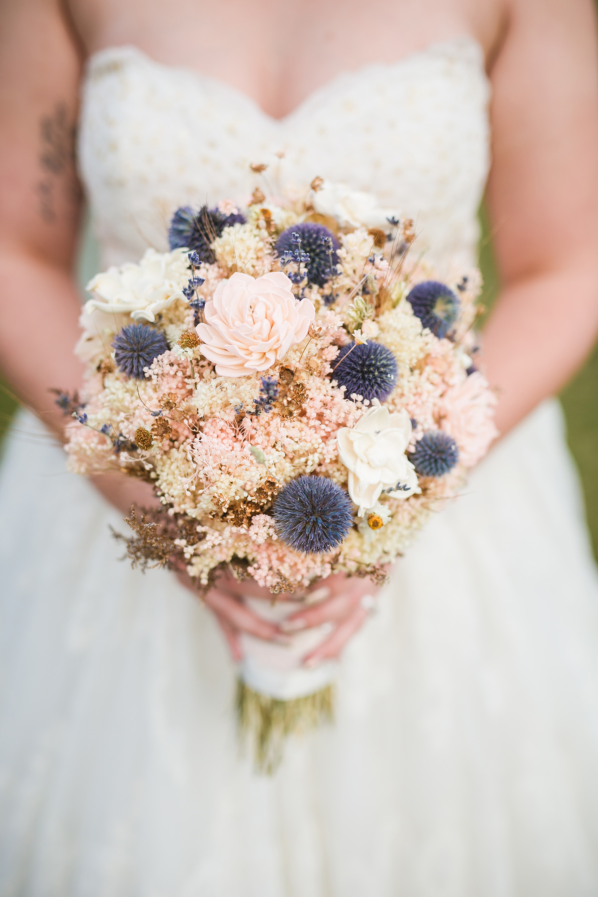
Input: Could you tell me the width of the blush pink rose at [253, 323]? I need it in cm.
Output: 6.2 cm
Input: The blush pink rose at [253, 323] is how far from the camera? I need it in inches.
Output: 12.7 in
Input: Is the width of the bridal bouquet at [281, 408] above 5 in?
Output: yes
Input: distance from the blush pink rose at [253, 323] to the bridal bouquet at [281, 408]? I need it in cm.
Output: 5.0 cm
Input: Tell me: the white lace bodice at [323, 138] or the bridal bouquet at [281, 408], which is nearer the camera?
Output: the bridal bouquet
